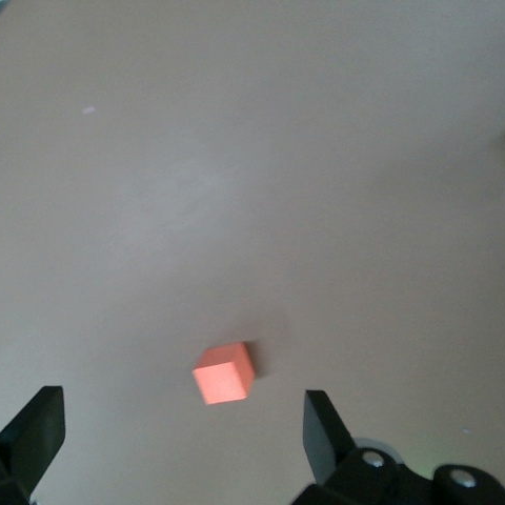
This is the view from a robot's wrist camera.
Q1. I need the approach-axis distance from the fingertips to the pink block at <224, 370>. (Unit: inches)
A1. Along the gripper's pointing direction, the pink block at <224, 370> lies ahead of the fingertips by 15.6 inches.

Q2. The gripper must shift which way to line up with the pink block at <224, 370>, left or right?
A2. To grasp the pink block at <224, 370>, the jaws have to slide right.

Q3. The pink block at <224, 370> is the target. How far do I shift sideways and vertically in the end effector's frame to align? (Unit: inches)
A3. In the end effector's frame, pointing the fingers straight at the pink block at <224, 370> calls for a shift of 1.2 inches right and 5.2 inches down.

